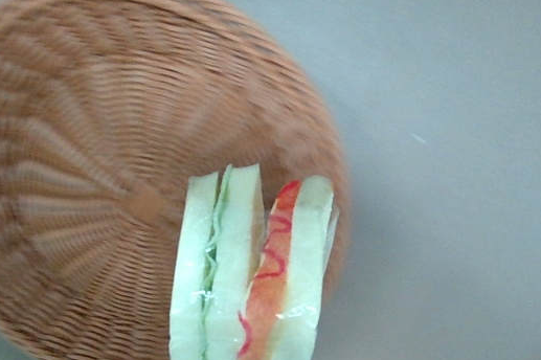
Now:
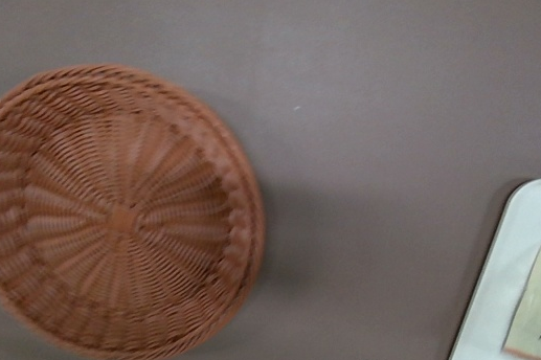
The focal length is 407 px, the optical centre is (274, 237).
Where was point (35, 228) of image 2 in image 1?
[24, 176]
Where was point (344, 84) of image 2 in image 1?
[488, 131]
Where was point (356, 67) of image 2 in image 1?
[511, 115]
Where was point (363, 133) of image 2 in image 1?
[484, 198]
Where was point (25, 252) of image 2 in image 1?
[1, 203]
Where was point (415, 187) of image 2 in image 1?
[515, 281]
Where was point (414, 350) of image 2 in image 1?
out of view
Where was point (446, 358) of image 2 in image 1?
out of view
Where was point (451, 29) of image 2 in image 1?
out of view
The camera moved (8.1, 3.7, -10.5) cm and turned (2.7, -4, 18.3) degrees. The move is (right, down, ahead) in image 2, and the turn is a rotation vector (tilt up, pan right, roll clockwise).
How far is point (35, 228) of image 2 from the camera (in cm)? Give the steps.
Same point in image 1: (24, 176)
Lens distortion: small
With the camera's turn undone = (24, 176) rotated by (-2.7, 4, -18.3) degrees = (58, 271)
Parallax in y = 271 - 228 = 43 px
Pixels from centre = 271 - 237 = 34 px
Depth = (focal length * move down - pixels from centre * move ahead) / parallax = (407 * 3.7 - 34 * (-10.5)) / 43 = (1505.9 - (-357)) / 43 = 1862.9 / 43 = 43.3 cm
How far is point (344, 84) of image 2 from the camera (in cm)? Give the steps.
Same point in image 1: (488, 131)
Lens distortion: small
With the camera's turn undone = (488, 131) rotated by (-2.7, 4, -18.3) degrees = (479, 80)
Parallax in x = 479 - 344 = 135 px
Pixels from centre = 479 - 274 = 205 px
Depth = (focal length * move right - pixels from centre * move ahead) / parallax = (407 * 8.1 - 205 * (-10.5)) / 135 = (3296.7 - (-2152.5)) / 135 = 5449.2 / 135 = 40.4 cm
